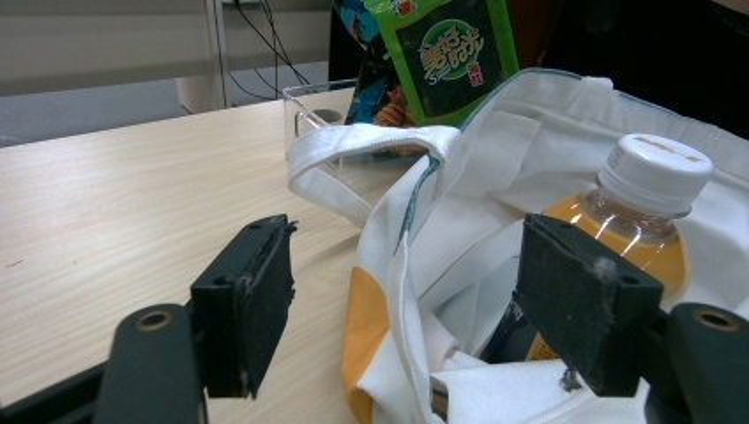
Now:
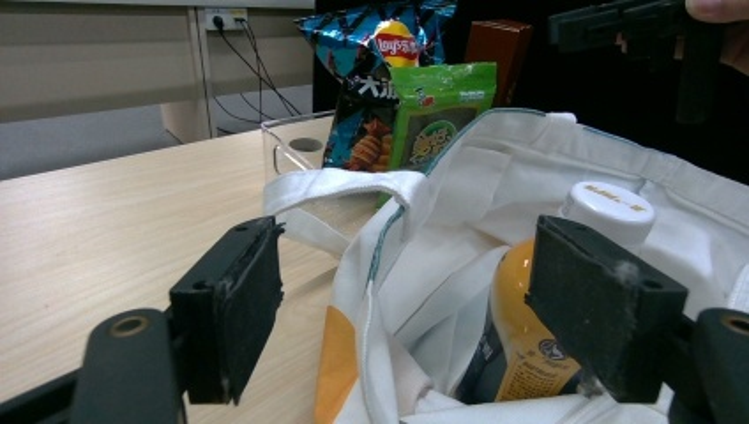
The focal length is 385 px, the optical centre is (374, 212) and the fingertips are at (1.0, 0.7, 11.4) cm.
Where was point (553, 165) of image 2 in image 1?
[585, 133]
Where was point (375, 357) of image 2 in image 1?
[408, 314]
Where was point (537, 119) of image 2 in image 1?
[572, 82]
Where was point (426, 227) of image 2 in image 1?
[449, 196]
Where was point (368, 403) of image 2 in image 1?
[405, 355]
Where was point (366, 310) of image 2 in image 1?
[400, 265]
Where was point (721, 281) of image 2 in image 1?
out of view
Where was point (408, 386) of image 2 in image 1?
[436, 345]
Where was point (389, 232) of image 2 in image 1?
[422, 187]
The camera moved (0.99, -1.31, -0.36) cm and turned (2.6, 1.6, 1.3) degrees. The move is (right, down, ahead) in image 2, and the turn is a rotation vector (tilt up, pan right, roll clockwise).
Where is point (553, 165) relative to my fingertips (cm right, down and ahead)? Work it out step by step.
Match in image 1: (585, 133)
Lens distortion: small
Without the rotation = (585, 133) rotated by (-2.6, -1.6, -1.3) degrees = (568, 148)
Parallax in y = 148 - 165 = -17 px
Pixels from centre = 148 - 212 = -64 px
Depth = (focal length · move down - pixels from centre · move ahead) / parallax = (385 · (-1.31) - (-64) · (-0.36)) / (-17) = (-504.35 - 23.04) / (-17) = -527.39 / (-17) = 31.0 cm
Right of the camera = (x - centre x) · depth / focal length = (553 - 374) · 31.0 / 385 = 14.4 cm
Down from the camera = (y - centre y) · depth / focal length = (165 - 212) · 31.0 / 385 = -3.8 cm
From the fingertips = (right, down, depth) - fingertips = (14.4, -3.8, 31.0) - (1.0, 0.7, 11.4) = (13.4, -4.5, 19.6) cm
If I closed now, would that point be between the fingertips? no
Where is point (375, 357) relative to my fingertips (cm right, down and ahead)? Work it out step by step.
Match in image 1: (408, 314)
Lens distortion: small
Without the rotation = (408, 314) rotated by (-2.6, -1.6, -1.3) degrees = (400, 332)
Parallax in x = 400 - 375 = 25 px
Pixels from centre = 400 - 374 = 26 px
Depth = (focal length · move right - pixels from centre · move ahead) / parallax = (385 · 0.99 - 26 · (-0.36)) / 25 = (381.15 - (-9.36)) / 25 = 390.51 / 25 = 15.6 cm
Right of the camera = (x - centre x) · depth / focal length = (375 - 374) · 15.6 / 385 = 0.0 cm
Down from the camera = (y - centre y) · depth / focal length = (357 - 212) · 15.6 / 385 = 5.9 cm
From the fingertips = (right, down, depth) - fingertips = (0.0, 5.9, 15.6) - (1.0, 0.7, 11.4) = (-1.0, 5.2, 4.2) cm
If I closed now, would that point be between the fingertips? no
